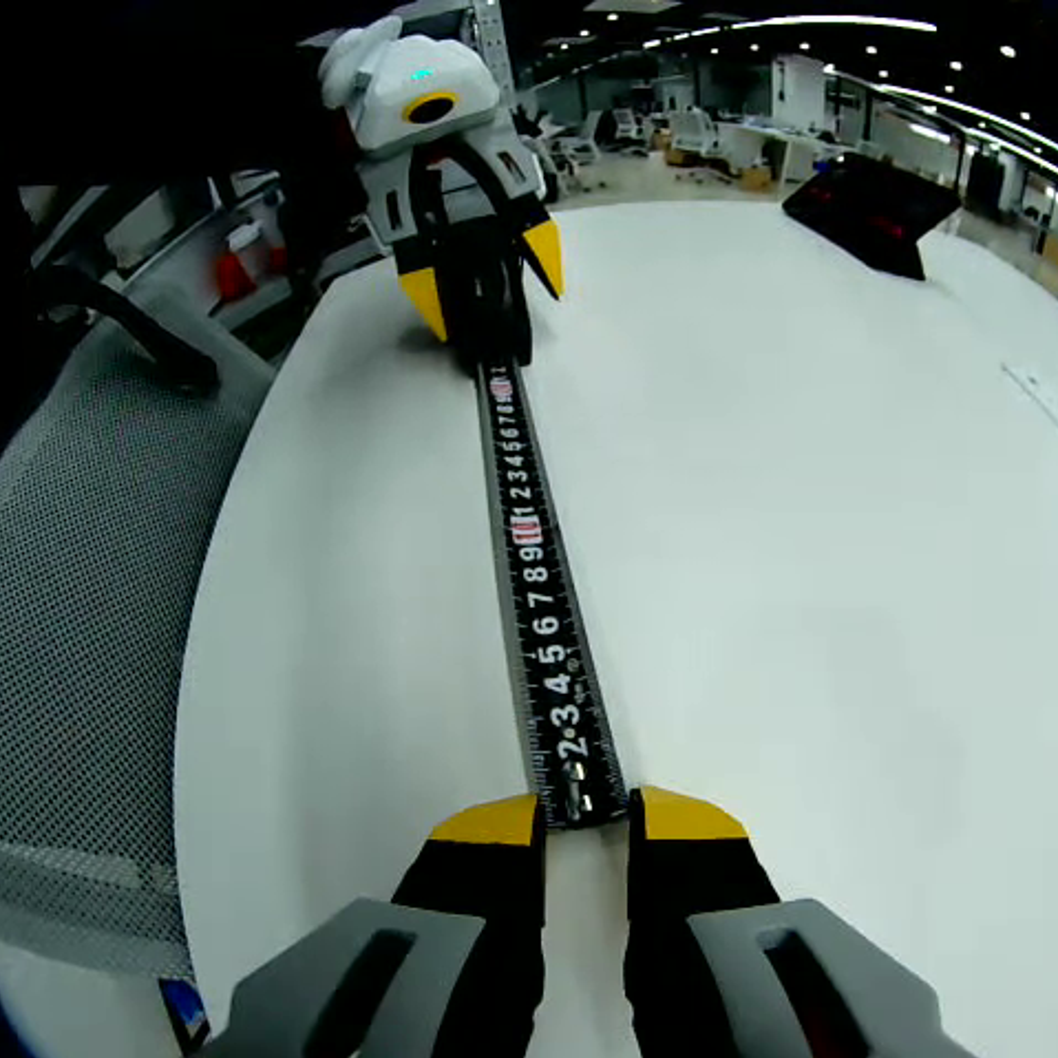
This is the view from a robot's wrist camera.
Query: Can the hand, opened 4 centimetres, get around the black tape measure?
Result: Yes.
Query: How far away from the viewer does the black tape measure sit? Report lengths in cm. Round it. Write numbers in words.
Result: Eleven centimetres.
